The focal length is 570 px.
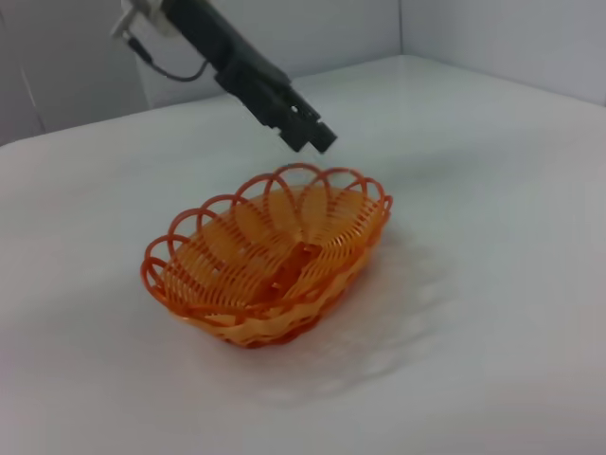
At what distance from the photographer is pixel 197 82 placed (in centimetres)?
81.9

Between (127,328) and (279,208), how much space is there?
0.423ft

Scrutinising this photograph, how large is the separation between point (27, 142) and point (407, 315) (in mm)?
600

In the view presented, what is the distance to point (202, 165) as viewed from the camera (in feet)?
1.898

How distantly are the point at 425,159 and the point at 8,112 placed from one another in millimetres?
878

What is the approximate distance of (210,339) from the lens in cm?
32.4

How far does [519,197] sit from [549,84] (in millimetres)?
273

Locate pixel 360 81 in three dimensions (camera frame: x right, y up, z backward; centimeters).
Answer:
(7.0, 20.1, -78.8)

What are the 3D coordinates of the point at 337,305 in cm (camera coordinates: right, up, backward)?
(1.7, -4.5, -33.5)

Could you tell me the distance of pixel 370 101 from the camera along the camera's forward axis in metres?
0.698

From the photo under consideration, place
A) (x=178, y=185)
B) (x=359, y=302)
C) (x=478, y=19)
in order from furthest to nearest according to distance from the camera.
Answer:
1. (x=478, y=19)
2. (x=178, y=185)
3. (x=359, y=302)

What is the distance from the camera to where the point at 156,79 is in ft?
2.620

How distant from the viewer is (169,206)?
49.7cm

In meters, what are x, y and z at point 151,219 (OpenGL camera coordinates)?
(-0.132, 0.008, -0.478)

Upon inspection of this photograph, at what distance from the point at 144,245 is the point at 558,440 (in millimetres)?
312

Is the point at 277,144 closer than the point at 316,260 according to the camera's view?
No

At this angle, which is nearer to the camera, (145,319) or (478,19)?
(145,319)

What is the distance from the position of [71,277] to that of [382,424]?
0.846 ft

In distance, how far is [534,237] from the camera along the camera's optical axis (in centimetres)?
37.7

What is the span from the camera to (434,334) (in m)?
0.303

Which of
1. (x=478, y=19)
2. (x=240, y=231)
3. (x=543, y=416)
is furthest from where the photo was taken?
(x=478, y=19)

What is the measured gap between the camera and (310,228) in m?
0.401

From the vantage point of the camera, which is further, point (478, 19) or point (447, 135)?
point (478, 19)
